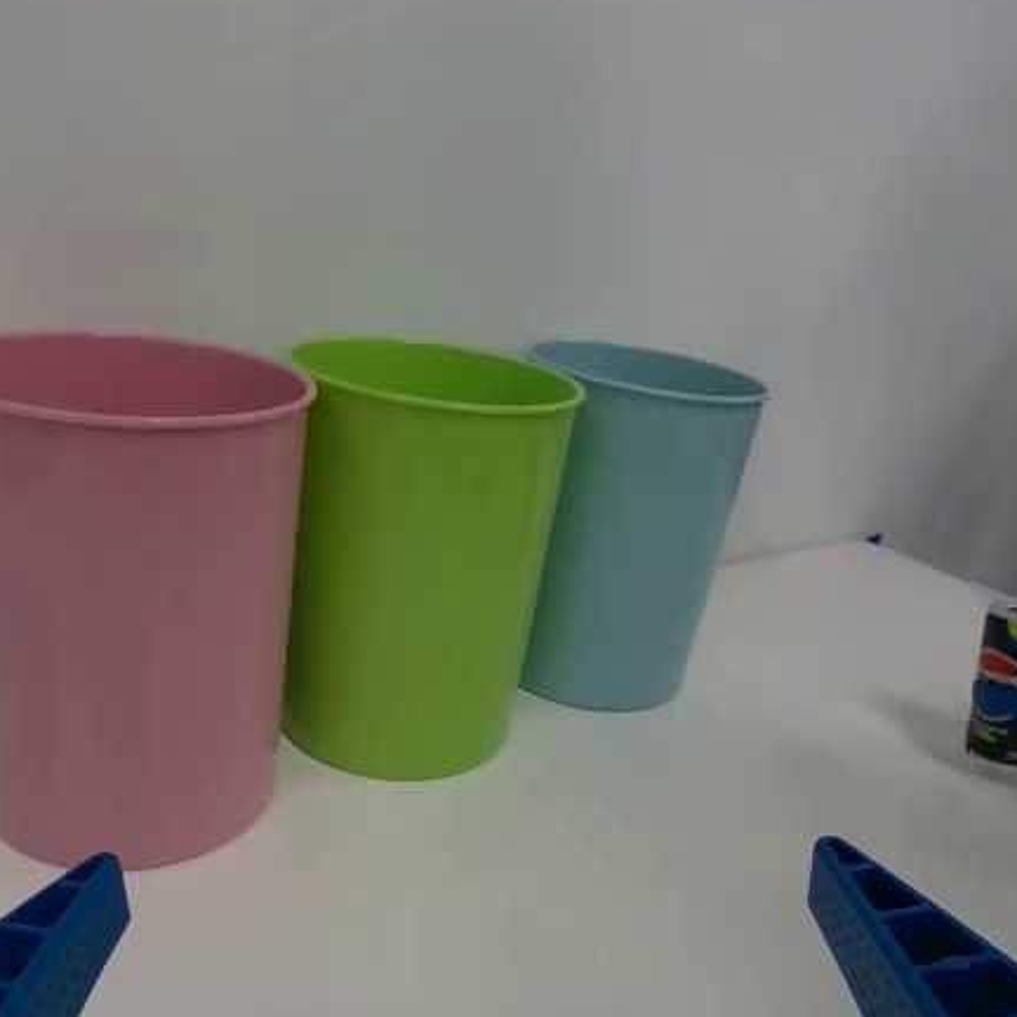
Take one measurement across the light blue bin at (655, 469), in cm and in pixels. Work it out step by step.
Actual size ≈ 25.8 cm
Edges: (641, 708), (649, 352)
Apparent size = √((649 - 641)² + (708 - 352)²) = 356 px
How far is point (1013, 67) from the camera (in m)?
0.861
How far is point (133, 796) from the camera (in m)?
0.417
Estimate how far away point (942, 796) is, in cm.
58.3
